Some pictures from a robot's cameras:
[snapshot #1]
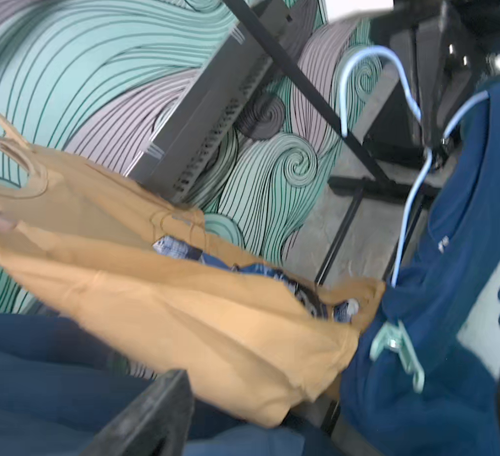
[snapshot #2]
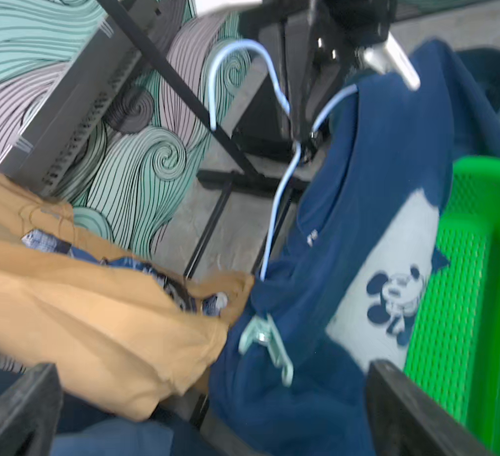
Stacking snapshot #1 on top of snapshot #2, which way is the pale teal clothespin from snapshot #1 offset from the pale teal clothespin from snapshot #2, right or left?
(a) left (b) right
b
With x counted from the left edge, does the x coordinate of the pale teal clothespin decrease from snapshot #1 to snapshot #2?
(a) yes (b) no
a
